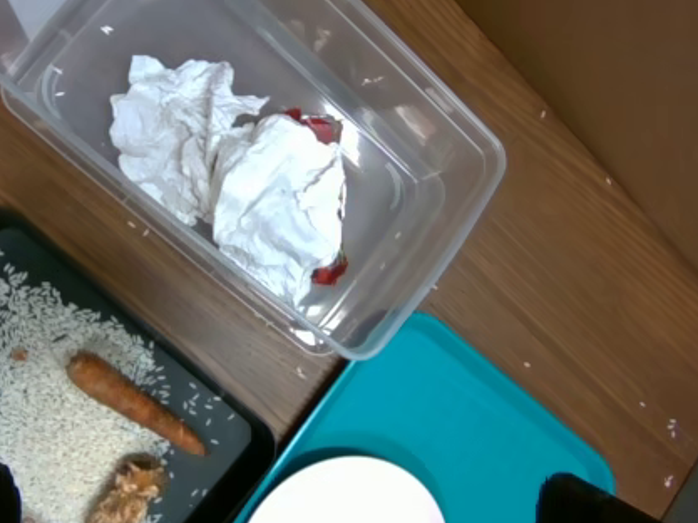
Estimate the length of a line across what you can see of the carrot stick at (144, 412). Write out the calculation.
Real size ≈ 12.2 cm
Endpoints: (71, 359), (204, 455)
Size in the image = sqrt((204 - 71)^2 + (455 - 359)^2) = 164 px
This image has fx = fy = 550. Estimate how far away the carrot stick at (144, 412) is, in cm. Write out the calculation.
Depth = focal length * real size / size in the image = 550 * 12.2 / 164 = 40.9 cm
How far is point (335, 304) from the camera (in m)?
0.448
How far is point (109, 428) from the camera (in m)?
0.406
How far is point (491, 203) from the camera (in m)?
0.491
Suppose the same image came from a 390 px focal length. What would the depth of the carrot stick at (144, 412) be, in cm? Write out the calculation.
Depth = focal length * real size / size in the image = 390 * 12.2 / 164 = 29.0 cm
